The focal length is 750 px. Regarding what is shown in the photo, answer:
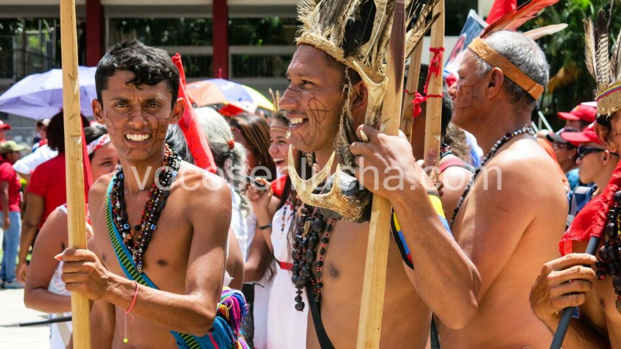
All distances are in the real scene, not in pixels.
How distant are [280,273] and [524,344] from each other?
2.55 metres

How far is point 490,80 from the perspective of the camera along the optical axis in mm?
2990

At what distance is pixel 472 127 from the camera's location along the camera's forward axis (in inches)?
121

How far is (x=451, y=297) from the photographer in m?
2.18

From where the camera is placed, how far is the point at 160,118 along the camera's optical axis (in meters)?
3.15

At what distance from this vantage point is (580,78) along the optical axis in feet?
72.2

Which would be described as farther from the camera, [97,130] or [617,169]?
[97,130]

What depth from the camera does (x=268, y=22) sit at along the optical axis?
19016mm

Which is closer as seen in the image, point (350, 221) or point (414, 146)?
point (350, 221)

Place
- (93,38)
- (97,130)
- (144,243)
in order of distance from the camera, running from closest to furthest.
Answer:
(144,243)
(97,130)
(93,38)

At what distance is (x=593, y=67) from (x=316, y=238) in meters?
1.15

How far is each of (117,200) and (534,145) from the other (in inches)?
69.1

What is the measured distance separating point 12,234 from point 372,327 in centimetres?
985

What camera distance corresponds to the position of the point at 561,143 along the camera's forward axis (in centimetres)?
809

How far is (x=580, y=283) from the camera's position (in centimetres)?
215

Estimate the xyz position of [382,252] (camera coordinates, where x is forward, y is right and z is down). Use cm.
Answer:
(205, 20, 21)

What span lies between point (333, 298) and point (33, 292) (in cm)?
205

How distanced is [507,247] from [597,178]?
3.31 m

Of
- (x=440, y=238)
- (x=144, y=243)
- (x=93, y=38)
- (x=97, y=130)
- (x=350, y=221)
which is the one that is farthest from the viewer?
(x=93, y=38)

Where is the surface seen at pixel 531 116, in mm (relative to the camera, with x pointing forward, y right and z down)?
(3078, 909, -237)

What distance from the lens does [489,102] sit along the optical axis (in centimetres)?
300

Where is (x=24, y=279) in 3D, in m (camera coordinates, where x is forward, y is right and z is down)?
(5.08, -1.95, 0.71)

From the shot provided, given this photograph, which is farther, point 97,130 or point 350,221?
point 97,130
